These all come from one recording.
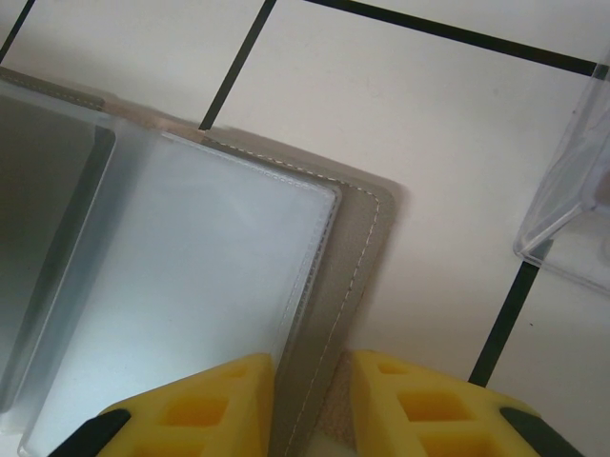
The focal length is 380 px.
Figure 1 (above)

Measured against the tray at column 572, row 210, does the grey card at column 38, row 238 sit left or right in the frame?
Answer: left
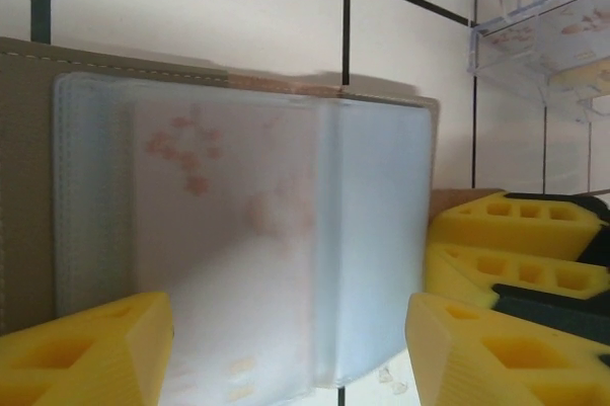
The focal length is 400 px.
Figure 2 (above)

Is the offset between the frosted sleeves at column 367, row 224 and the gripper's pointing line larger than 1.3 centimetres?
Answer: yes
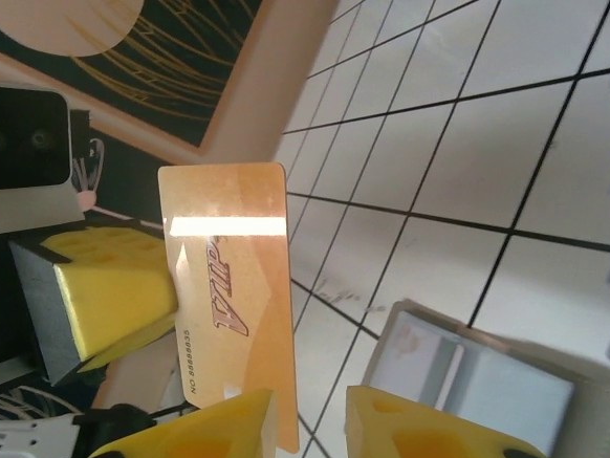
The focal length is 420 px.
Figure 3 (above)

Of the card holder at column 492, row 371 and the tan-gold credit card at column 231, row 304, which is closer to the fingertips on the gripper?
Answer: the tan-gold credit card
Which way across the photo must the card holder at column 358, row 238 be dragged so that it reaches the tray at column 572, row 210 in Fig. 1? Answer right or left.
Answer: right
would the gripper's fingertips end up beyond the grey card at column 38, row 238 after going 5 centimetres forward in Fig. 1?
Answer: yes
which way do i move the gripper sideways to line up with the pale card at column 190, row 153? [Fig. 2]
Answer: left
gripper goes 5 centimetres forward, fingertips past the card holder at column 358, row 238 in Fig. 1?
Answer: yes
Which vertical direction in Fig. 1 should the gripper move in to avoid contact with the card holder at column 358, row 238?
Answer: down
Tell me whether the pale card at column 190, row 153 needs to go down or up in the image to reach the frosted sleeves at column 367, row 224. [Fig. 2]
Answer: down
